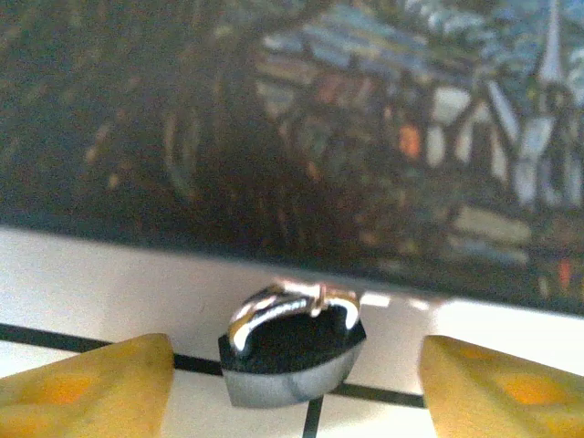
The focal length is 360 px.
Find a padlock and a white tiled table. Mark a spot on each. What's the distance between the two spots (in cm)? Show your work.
Padlock: pixel (287, 374), depth ≈ 8.0 cm
White tiled table: pixel (110, 284), depth ≈ 9.5 cm
Difference in the image plane ≈ 5.0 cm
Depth difference = 9.5 − 8.0 = 1.5 cm
Total distance = √(difference in the image plane² + depth difference²) = √(5.0² + 1.5²) = 5.2 cm
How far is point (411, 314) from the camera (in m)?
0.11
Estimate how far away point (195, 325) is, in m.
0.10
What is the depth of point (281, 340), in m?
0.08
